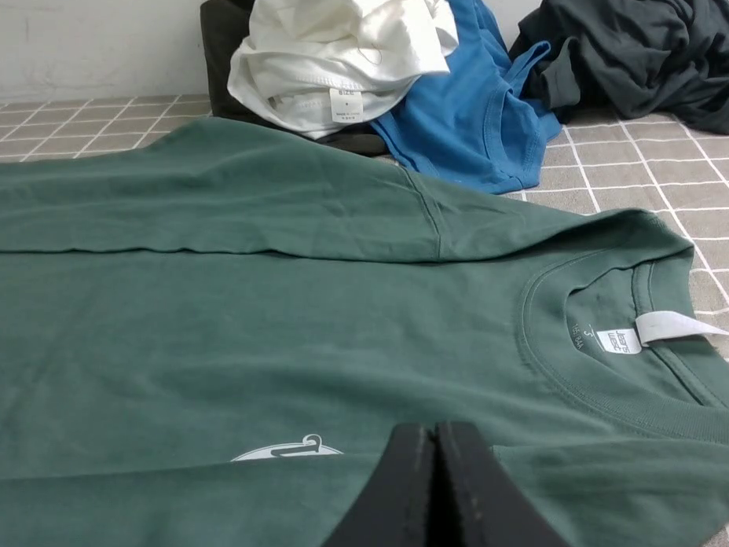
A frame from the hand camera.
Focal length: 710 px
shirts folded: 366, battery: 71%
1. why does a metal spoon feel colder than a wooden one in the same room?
metal conducts heat away from your hand faster than wood does.
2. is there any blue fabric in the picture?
yes, there's a piece of blue fabric near the back.
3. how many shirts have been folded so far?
366 shirts
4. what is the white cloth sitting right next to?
it's next to the blue cloth, behind the green shirt.
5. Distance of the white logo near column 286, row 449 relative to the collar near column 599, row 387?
Just about 0.150m.
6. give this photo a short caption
green shirt being folded by a robot
